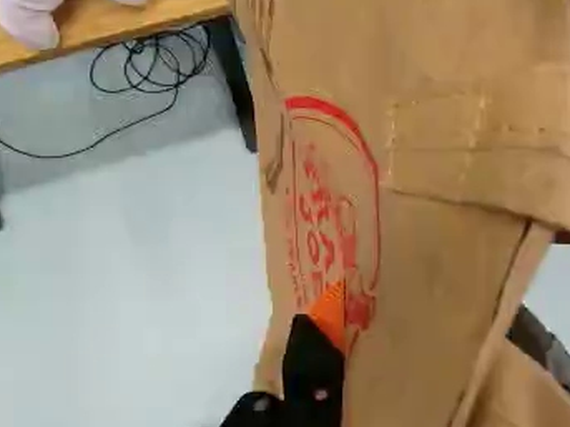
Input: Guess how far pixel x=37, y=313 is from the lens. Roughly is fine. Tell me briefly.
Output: 1.4 m or so.
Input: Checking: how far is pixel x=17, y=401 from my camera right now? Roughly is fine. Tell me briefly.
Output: Looks like 1.3 m.
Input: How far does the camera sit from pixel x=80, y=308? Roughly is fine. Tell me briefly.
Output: Around 1.4 m.
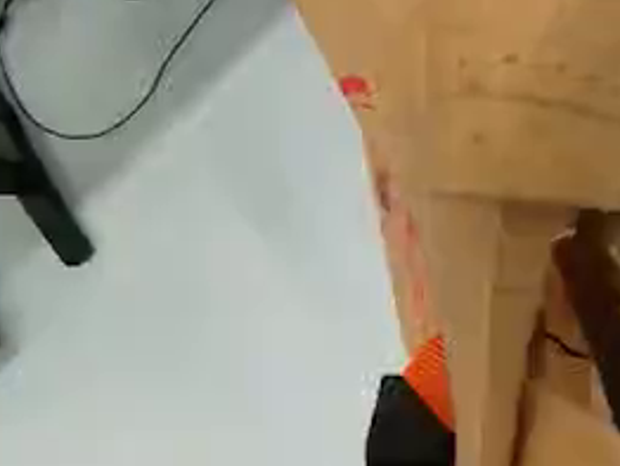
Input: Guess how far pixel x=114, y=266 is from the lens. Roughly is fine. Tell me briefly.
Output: 1.4 m or so.
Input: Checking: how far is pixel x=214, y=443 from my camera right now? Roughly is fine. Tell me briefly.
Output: Looks like 1.3 m.
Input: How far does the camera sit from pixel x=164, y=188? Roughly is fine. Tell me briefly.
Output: Around 1.3 m.
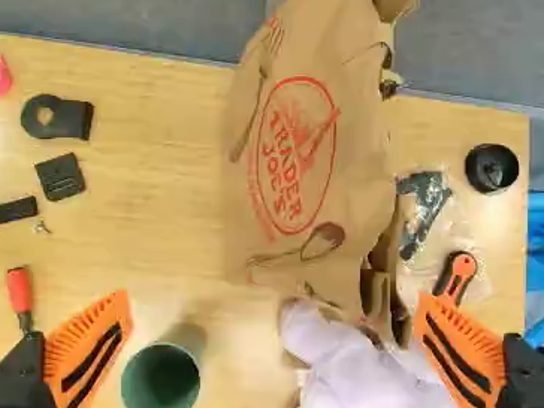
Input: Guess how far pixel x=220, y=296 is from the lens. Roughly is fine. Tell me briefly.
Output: 0.6 m or so.
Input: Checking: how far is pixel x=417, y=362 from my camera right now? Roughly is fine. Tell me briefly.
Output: Looks like 0.4 m.
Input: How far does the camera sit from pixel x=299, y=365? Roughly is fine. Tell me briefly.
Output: Around 0.6 m.
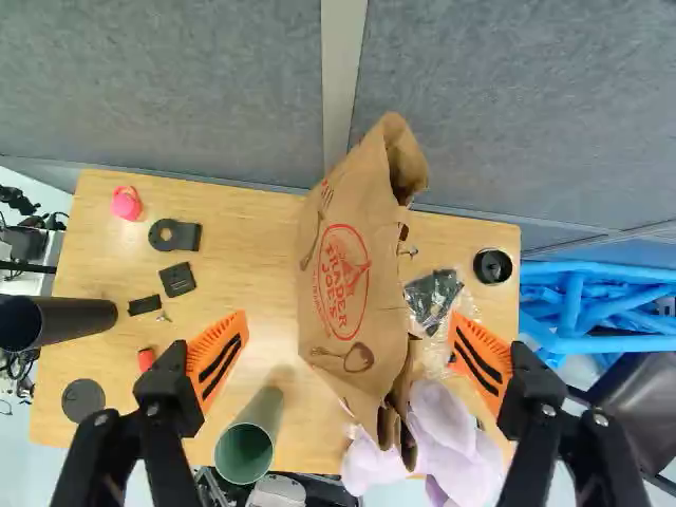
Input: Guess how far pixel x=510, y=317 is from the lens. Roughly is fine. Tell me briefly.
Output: 0.6 m or so.
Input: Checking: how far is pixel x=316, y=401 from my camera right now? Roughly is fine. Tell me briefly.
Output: Looks like 0.6 m.
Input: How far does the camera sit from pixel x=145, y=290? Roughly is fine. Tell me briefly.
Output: Around 0.6 m.
